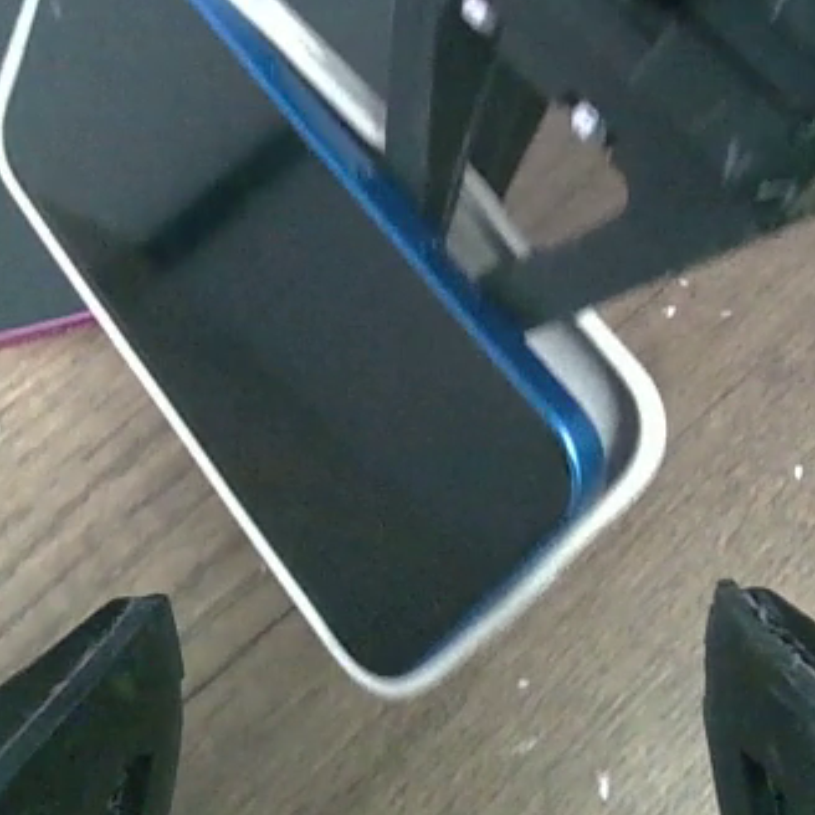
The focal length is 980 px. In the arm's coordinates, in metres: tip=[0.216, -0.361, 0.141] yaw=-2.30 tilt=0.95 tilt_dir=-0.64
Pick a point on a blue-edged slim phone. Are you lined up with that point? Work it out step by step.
Blue-edged slim phone: pixel (368, 413)
Going straight down, the gripper lands at: (521, 750)
Error right in the image ≈ -0.017 m
Error up in the image ≈ 0.043 m
Image right, in the arm's axes = (cos(yaw), sin(yaw)) = (cos(-2.30), sin(-2.30)) = (-0.666, -0.746)
Image up, in the arm's axes = (-sin(yaw), cos(yaw)) = (0.746, -0.666)
Move = error right × image right + error up × image up = -0.017 × (-0.666, -0.746) + 0.043 × (0.746, -0.666) = (0.043, -0.016) m
Target = tip + move = (0.216, -0.361) + (0.043, -0.016) = (0.259, -0.377) m
Distance to move = √(0.043² + (-0.016)²) = 0.046 m
Lined up (within 0.02 m)? 0.046 ≥ 0.02, so no
